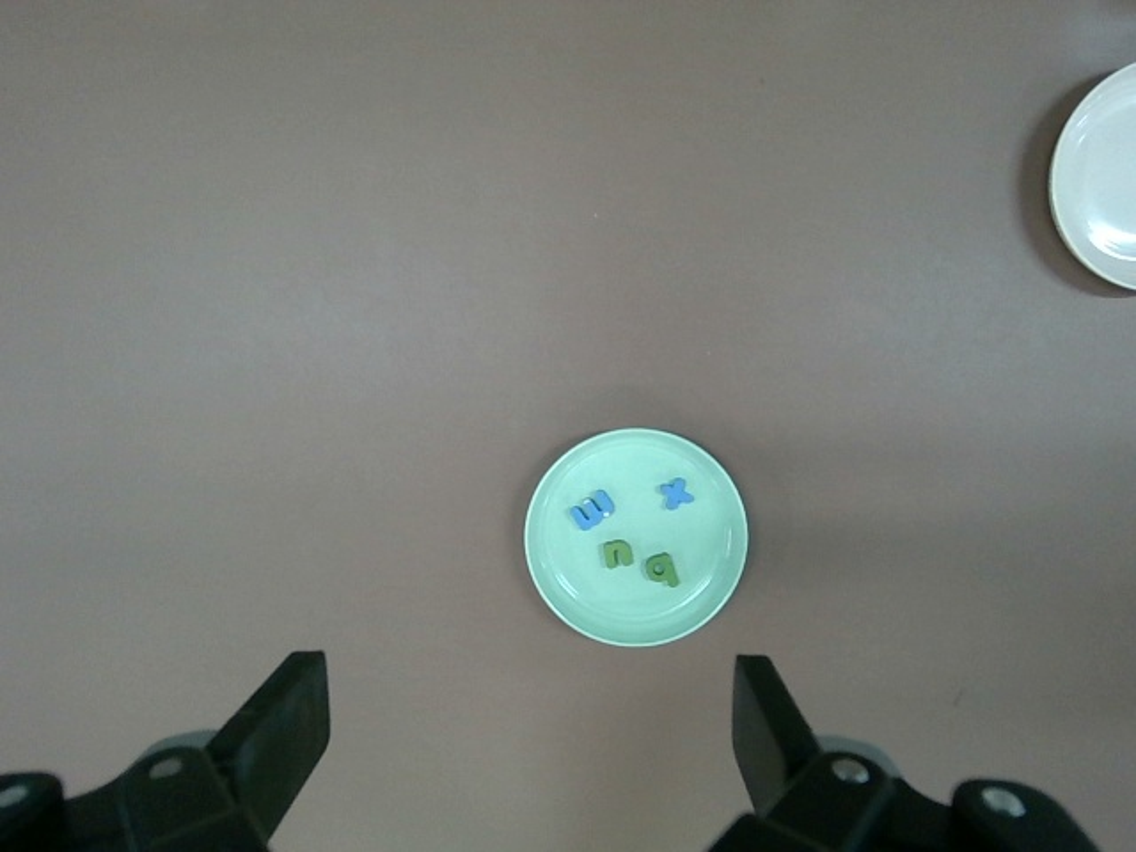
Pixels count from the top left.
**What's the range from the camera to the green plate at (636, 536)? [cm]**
63.8 cm

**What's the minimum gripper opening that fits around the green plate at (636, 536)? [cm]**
19.8 cm

